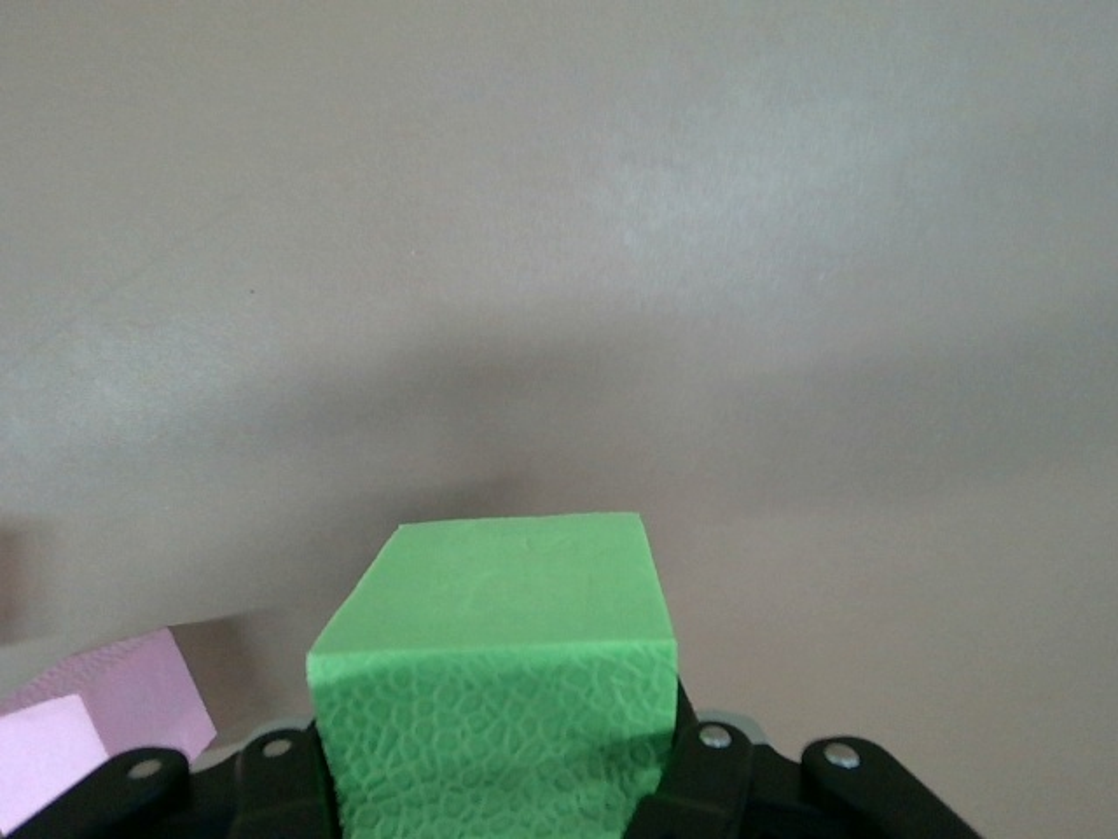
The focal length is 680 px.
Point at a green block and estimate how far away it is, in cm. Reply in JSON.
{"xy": [491, 673], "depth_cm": 11.2}
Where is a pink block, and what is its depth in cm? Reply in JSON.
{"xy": [117, 698], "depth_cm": 29.2}
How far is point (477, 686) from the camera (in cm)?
11.2
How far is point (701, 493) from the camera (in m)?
0.304
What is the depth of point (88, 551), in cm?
32.4
